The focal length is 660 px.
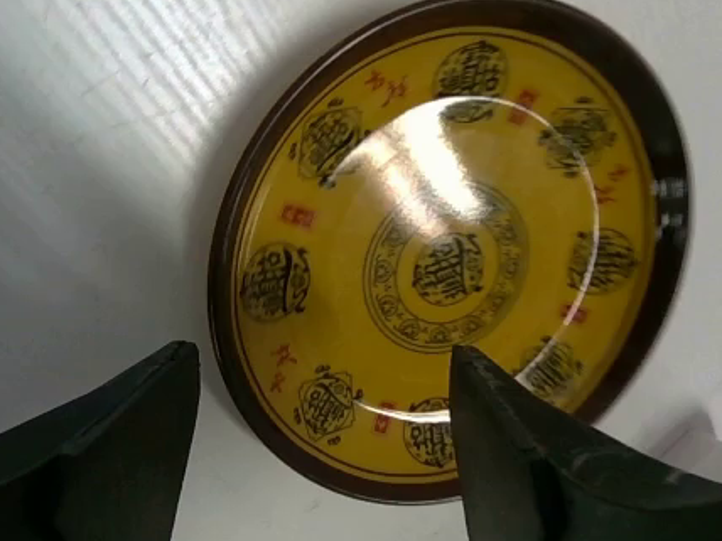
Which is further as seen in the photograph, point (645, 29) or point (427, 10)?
point (645, 29)

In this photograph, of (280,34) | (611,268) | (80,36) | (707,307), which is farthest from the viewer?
(707,307)

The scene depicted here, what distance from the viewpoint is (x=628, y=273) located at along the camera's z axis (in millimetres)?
218

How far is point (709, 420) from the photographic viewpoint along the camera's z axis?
30.7cm

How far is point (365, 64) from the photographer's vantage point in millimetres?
165

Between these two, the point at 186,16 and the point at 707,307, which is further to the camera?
the point at 707,307

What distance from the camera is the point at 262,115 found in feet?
0.553

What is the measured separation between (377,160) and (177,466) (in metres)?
0.094

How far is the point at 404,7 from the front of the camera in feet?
0.531

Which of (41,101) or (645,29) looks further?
(645,29)

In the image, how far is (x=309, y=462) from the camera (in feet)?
0.621

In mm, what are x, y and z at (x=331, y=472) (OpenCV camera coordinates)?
(-9, 60, 194)

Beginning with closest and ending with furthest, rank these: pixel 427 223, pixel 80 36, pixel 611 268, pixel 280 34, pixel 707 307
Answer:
1. pixel 80 36
2. pixel 280 34
3. pixel 427 223
4. pixel 611 268
5. pixel 707 307

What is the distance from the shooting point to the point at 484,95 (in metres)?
0.181

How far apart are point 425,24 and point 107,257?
0.097 meters

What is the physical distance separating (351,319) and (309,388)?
0.023m

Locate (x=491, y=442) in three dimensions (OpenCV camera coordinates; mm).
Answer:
(21, 27, 105)

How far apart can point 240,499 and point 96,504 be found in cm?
11.6

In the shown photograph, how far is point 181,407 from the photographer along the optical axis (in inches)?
5.25

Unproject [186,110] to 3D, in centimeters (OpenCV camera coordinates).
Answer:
(-4.2, -3.9, 15.9)

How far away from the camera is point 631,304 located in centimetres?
22.1

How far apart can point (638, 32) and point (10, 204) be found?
19.5cm

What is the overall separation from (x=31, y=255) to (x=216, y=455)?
7.8 centimetres
